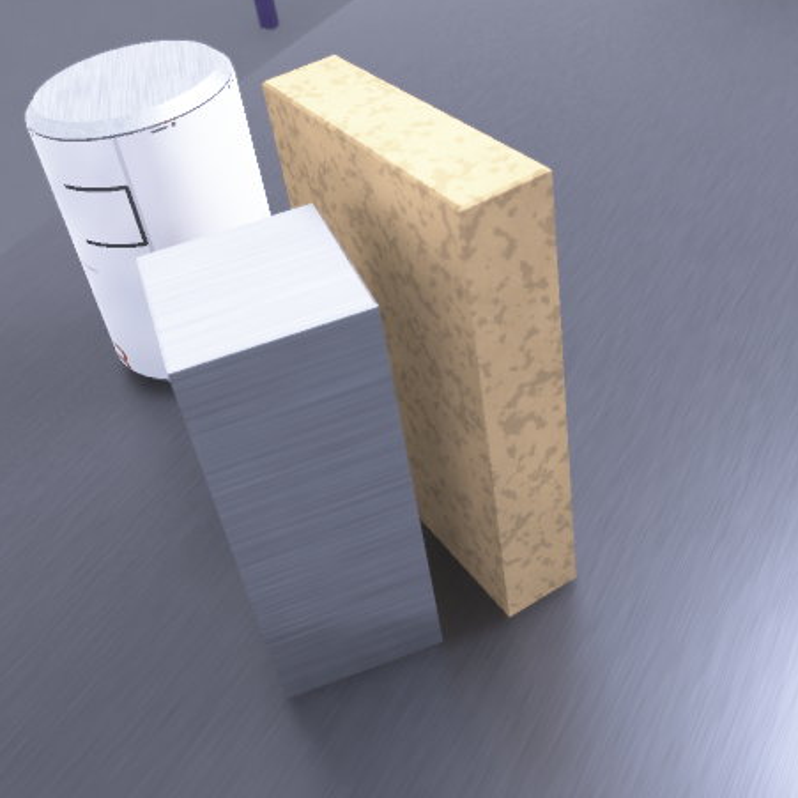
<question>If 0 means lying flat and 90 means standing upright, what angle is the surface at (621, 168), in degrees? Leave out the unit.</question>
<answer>0</answer>
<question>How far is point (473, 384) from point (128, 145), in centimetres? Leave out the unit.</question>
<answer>15.8</answer>
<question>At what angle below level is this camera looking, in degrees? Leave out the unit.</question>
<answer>40</answer>
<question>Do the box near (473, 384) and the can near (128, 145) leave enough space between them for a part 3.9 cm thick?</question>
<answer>yes</answer>
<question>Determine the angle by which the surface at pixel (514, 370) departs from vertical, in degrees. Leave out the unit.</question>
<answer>0</answer>
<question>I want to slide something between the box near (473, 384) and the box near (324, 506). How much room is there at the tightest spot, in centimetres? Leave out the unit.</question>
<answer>0.9</answer>
